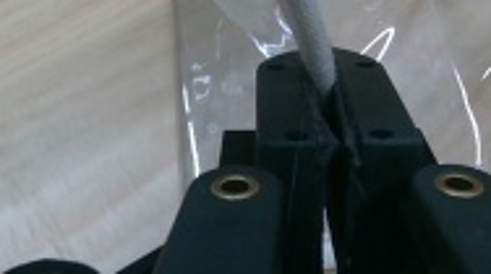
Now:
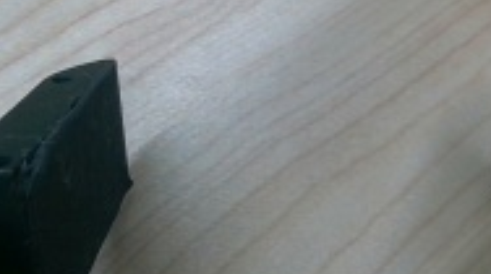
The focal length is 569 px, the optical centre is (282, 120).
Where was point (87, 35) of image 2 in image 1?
out of view
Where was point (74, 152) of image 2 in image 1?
on the gripper
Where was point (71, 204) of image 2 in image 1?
on the gripper
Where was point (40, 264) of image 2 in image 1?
on the gripper
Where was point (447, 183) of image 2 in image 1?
out of view
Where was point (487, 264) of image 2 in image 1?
out of view
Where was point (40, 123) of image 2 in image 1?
on the gripper
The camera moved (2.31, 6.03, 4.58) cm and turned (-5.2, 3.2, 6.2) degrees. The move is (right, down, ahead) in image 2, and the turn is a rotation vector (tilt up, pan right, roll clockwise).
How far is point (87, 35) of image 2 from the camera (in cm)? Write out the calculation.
Same point in image 1: out of view, so can't triangulate
Depth ≈ 11.6 cm
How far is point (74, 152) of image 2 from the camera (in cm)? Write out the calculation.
Same point in image 1: it moves with the camera, so can't triangulate
Depth ≈ 7.7 cm
